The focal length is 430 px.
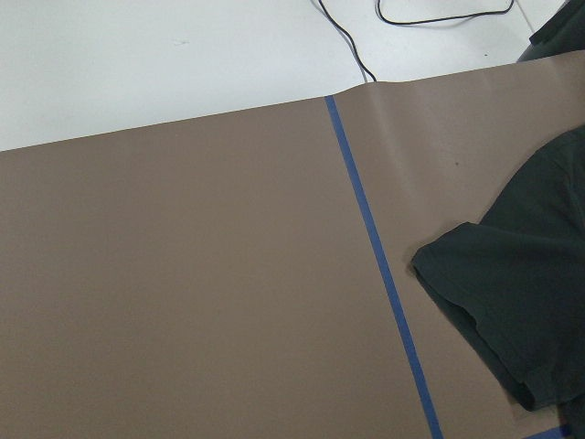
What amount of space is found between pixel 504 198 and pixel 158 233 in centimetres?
37.6

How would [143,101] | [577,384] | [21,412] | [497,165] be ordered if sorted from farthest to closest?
[143,101], [497,165], [577,384], [21,412]

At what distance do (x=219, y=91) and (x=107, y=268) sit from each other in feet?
1.025

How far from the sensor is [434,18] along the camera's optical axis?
2.265 feet

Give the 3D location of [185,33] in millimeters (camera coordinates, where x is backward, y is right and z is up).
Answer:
(-636, -162, 283)

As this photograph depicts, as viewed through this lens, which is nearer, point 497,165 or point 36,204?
point 36,204

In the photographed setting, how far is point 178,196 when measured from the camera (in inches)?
17.52

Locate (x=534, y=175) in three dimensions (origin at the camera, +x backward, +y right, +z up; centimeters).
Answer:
(-48.4, 27.5, 5.3)

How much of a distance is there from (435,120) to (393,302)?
0.223 m

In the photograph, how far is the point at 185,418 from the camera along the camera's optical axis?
1.240ft

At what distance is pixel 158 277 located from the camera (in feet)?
1.366

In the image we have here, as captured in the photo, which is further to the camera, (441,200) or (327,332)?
(441,200)

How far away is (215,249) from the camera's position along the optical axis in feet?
1.410

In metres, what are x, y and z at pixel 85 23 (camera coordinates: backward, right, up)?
(-0.625, -0.306, 0.293)

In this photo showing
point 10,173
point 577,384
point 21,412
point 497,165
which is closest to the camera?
point 21,412

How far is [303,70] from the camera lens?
24.97 inches

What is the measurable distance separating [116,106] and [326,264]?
0.374 m

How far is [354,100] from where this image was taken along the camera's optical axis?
1.629 feet

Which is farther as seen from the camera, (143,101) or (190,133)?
(143,101)

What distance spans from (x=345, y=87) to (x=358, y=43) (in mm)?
88

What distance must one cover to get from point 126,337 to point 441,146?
390 millimetres

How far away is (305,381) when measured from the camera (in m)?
0.396

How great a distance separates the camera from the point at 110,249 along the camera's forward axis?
1.383ft
